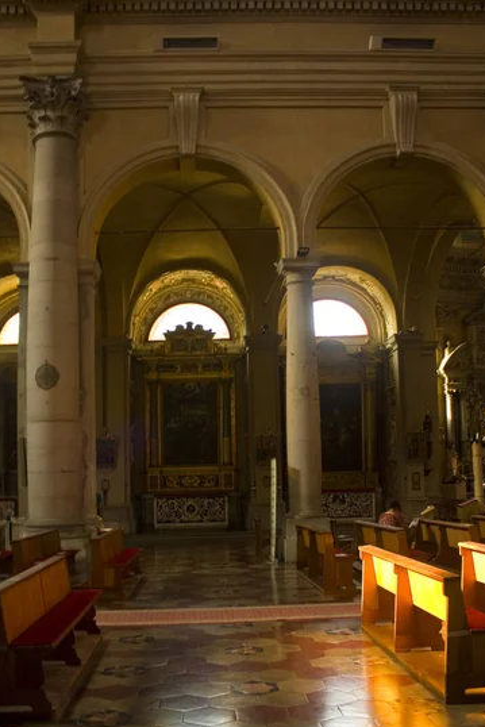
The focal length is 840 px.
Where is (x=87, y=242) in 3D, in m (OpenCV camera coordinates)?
(-2.49, -1.94, 13.50)

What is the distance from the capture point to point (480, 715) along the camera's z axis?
5152mm

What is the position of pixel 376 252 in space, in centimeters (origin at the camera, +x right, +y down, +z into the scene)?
(319, -266, 2009)

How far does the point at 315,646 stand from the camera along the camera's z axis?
24.1ft

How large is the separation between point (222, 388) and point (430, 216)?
685 centimetres

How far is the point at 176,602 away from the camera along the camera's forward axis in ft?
32.9

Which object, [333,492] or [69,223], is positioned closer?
[69,223]

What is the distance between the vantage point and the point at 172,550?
53.9 feet

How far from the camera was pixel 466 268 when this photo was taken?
24.9 metres

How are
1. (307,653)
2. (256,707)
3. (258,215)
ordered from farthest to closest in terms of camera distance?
(258,215)
(307,653)
(256,707)

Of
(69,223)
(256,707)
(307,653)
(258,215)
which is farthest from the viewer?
(258,215)

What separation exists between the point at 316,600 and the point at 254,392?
415 inches

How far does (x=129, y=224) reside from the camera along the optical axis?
1940 cm

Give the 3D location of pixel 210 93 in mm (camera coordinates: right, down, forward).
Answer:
(-535, -4446, 13927)

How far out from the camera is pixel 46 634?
5.64 m

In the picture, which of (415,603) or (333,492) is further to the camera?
(333,492)

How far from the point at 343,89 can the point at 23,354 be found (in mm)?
6827

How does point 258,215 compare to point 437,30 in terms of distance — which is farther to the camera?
point 258,215

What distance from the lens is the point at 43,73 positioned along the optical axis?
13404 millimetres

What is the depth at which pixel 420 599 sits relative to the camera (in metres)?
6.25

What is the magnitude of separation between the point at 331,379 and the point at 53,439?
10.7 m

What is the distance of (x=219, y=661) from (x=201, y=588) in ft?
14.0

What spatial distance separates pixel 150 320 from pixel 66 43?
998 centimetres
